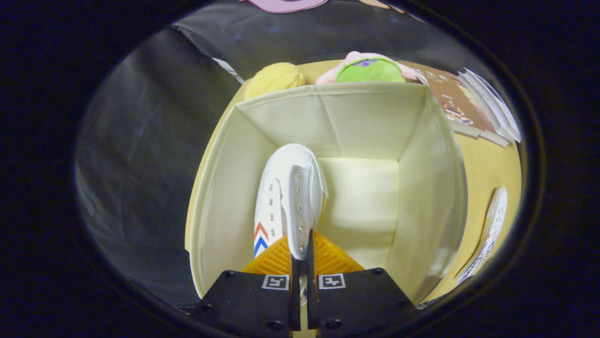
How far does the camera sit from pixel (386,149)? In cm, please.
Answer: approximately 19.1 cm
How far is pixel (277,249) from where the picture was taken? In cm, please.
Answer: approximately 10.3 cm
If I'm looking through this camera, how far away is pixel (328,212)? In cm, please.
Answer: approximately 23.5 cm
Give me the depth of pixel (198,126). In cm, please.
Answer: approximately 50.5 cm
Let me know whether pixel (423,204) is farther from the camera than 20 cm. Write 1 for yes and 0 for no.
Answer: 0
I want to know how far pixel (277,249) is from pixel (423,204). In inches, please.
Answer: approximately 5.5 in
